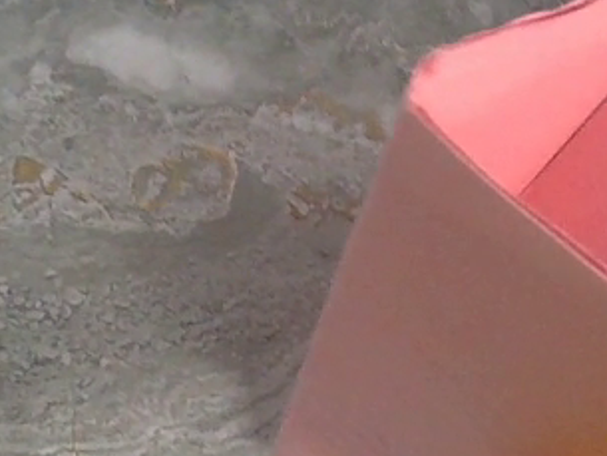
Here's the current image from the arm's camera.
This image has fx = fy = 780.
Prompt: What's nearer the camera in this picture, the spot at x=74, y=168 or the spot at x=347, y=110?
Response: the spot at x=74, y=168

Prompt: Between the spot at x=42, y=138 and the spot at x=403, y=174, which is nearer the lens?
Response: the spot at x=403, y=174

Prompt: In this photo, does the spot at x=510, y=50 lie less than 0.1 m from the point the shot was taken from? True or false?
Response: true

